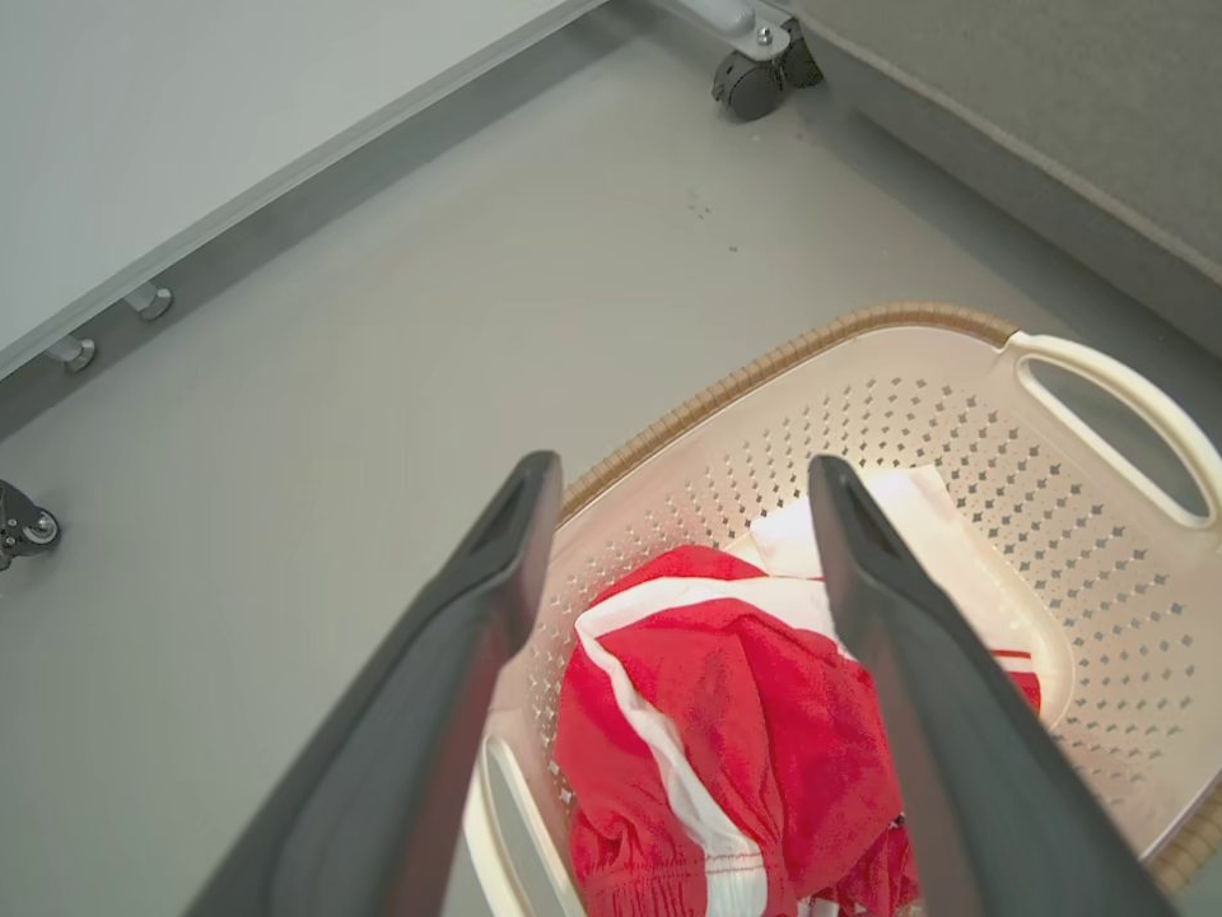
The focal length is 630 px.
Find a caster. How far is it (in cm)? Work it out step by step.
Location: (746, 87)
Endpoints: (715, 78), (779, 99)
Size in pixels = √((779 - 715)² + (99 - 78)²) = 67 px
Actual size ≈ 6.3 cm
Distance from the camera = focal length · actual size / size in pixels = 630 · 6.3 / 67 = 59.2 cm
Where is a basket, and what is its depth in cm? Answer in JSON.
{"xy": [904, 390], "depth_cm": 33.0}
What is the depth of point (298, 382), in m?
0.539
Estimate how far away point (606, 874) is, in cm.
21.2
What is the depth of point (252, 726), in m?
0.413
